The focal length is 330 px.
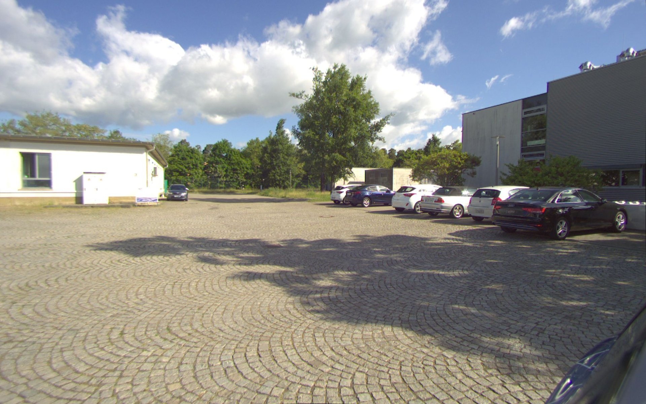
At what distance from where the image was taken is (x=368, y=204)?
71.5 ft

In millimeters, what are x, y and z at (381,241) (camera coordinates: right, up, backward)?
(1777, -1200, -9530)

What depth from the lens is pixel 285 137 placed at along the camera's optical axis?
2471 inches

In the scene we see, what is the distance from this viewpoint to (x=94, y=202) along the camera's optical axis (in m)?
21.9

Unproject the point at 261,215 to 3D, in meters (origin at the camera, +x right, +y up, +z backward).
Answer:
(-2.89, -0.87, -16.93)

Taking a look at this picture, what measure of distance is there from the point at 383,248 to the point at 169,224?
895cm

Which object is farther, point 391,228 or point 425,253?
point 391,228

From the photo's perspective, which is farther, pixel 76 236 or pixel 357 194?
pixel 357 194

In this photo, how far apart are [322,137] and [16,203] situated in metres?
21.6

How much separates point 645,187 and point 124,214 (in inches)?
1142

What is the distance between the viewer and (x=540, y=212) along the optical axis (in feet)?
29.4

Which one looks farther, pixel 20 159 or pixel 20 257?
pixel 20 159

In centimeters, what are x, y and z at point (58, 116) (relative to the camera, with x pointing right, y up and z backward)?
(-5224, 1573, -6691)

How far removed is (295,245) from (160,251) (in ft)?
11.3

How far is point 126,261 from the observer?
699 centimetres

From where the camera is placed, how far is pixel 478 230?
36.5 feet

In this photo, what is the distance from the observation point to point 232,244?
948 centimetres

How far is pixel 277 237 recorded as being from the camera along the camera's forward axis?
1074cm

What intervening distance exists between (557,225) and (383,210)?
1005cm

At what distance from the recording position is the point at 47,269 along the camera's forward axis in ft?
20.4

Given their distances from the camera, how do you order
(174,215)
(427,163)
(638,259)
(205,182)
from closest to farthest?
(638,259)
(174,215)
(427,163)
(205,182)

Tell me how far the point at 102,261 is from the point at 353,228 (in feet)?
25.8

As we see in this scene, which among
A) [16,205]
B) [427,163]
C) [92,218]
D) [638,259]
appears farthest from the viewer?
[427,163]
